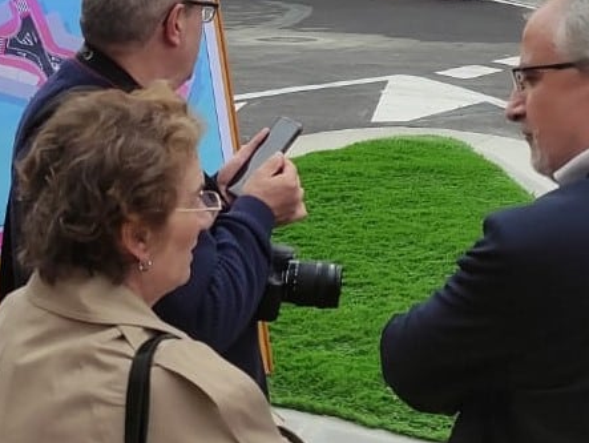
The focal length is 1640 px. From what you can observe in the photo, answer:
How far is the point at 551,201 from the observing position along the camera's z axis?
2.52 metres

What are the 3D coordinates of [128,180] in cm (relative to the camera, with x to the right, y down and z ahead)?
(-25, -6, 252)

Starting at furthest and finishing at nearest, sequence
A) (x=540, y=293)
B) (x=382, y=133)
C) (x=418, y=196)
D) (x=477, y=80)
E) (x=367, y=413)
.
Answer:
(x=477, y=80) → (x=382, y=133) → (x=418, y=196) → (x=367, y=413) → (x=540, y=293)

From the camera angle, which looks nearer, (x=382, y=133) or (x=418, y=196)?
(x=418, y=196)

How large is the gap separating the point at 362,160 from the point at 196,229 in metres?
8.53

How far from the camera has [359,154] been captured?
37.2 ft

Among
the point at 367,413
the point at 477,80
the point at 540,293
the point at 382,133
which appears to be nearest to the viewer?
the point at 540,293

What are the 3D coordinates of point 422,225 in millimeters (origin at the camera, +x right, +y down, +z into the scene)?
(718, 22, 9189)

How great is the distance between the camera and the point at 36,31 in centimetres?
473

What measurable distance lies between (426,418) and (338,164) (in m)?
4.72

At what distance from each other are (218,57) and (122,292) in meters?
2.83

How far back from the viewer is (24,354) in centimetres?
250

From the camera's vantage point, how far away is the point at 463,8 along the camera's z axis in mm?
23779

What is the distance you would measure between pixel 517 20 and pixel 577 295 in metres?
19.9

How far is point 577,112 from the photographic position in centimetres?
264

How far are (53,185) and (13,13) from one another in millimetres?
2217

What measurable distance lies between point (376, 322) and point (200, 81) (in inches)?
101

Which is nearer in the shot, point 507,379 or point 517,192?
point 507,379

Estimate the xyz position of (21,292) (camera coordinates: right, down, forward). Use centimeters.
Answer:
(-43, 11, 263)

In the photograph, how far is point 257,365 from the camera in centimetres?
344

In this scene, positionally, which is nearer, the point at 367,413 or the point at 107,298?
the point at 107,298

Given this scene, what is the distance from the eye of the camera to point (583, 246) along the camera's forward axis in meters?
2.44

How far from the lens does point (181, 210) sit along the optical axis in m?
2.60
